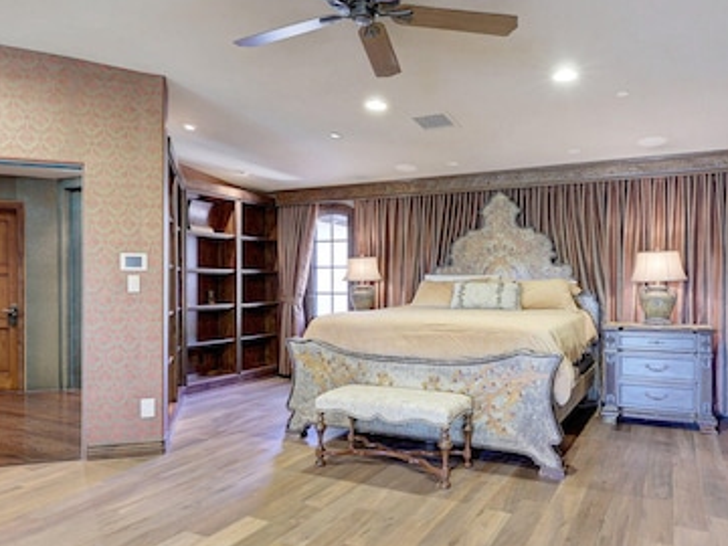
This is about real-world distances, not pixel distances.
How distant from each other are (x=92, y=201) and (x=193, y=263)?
2.73m

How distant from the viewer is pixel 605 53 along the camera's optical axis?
114 inches

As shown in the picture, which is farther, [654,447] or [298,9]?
[654,447]

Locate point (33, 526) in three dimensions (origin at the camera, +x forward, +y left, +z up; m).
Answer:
(2.68, 1.54, -1.20)

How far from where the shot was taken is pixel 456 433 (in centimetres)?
343

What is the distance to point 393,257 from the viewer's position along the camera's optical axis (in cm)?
640

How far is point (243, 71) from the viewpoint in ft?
11.3

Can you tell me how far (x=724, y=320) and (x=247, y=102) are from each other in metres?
4.49

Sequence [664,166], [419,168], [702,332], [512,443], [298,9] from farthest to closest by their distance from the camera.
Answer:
[419,168] → [664,166] → [702,332] → [512,443] → [298,9]

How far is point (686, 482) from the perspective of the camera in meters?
2.94

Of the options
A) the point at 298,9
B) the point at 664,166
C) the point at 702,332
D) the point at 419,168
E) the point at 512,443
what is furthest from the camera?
the point at 419,168

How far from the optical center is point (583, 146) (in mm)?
4662

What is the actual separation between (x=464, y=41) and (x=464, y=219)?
322 cm

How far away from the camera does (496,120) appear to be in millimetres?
4078

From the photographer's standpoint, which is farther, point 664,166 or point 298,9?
point 664,166

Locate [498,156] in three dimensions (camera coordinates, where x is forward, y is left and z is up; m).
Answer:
(5.13, -1.34, 1.13)

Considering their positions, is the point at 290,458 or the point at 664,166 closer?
the point at 290,458

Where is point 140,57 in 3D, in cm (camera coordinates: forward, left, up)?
(343, 133, 130)

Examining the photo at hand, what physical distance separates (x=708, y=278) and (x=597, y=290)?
992 millimetres

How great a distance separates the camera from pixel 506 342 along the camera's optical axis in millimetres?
3314

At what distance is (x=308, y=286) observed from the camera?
733cm

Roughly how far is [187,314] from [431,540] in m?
4.40

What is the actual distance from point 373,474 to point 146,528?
1.26 meters
